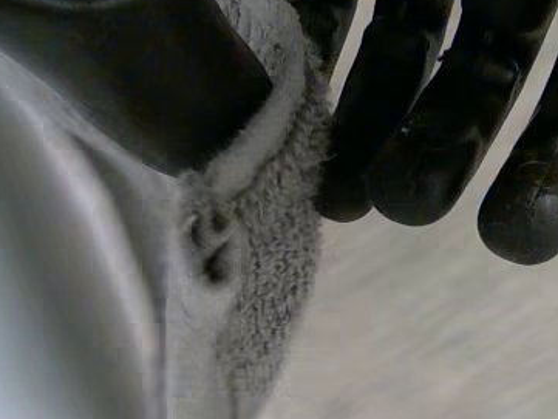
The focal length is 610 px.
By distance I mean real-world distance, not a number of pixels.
Distance (point (320, 384), point (523, 395)) = 17.7 centimetres
point (359, 286) distance from lens = 53.7 centimetres
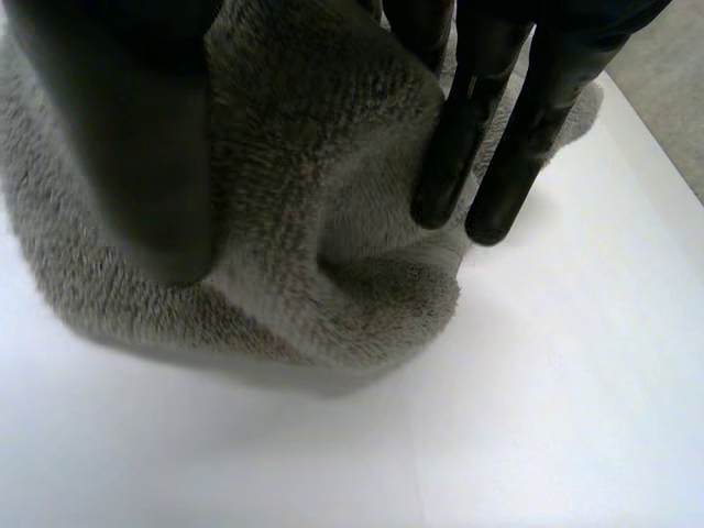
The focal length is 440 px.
Distance (point (701, 340), point (648, 136)) = 40.1 centimetres
point (686, 407) distance from lens = 32.5 centimetres
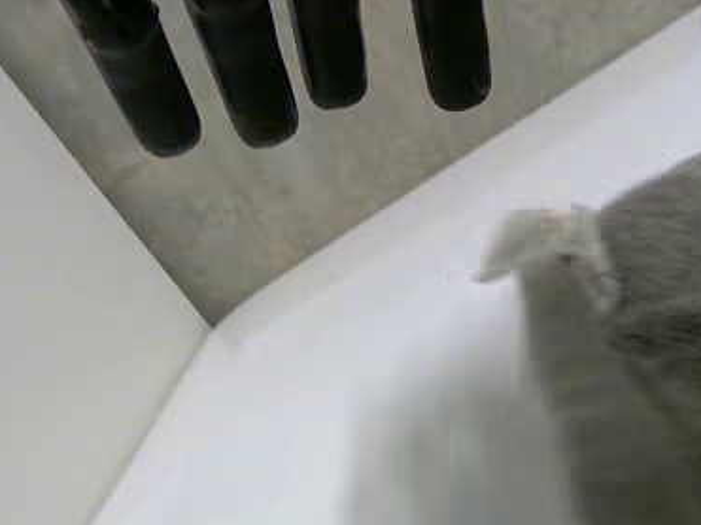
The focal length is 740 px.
Distance (point (356, 231), point (505, 93)) = 16.2 centimetres
point (356, 231) distance from lens = 60.2 centimetres
